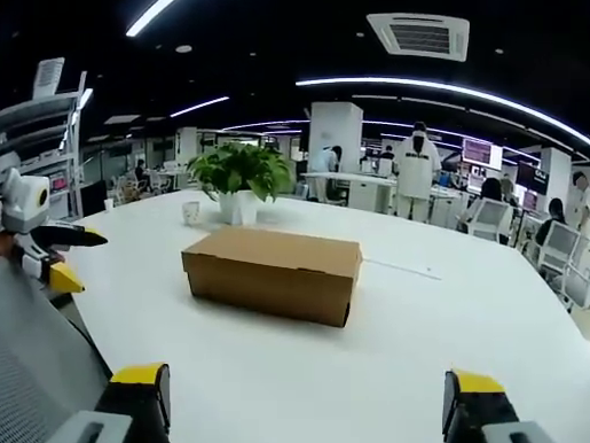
**which one is more distant pixel (421,186) or the shoe box at (273,271)**
pixel (421,186)

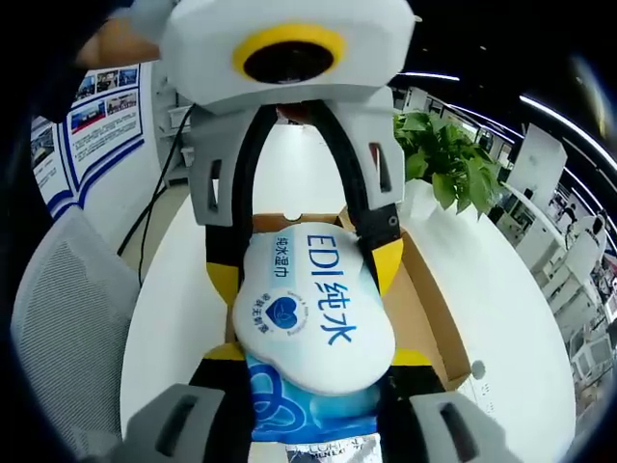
**which one is more distant the green plant at (449,159) or the round white table at (194,289)**
green plant

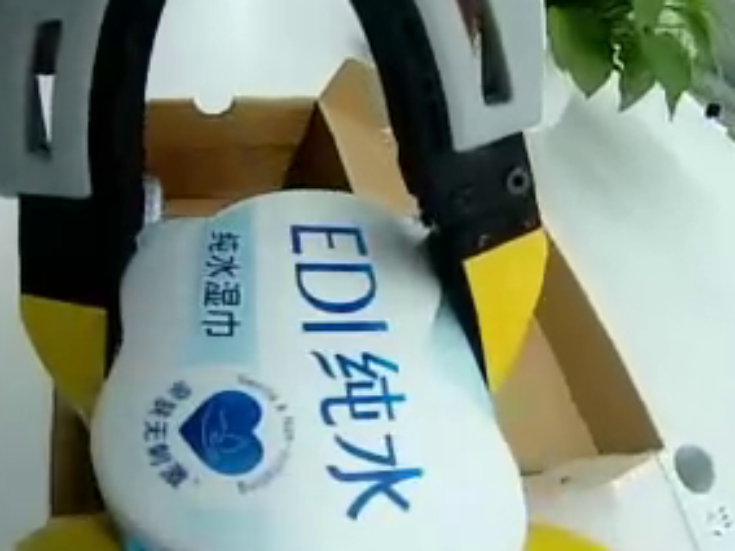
**which one is more distant pixel (270,24) or the pack at (296,461)**
pixel (270,24)

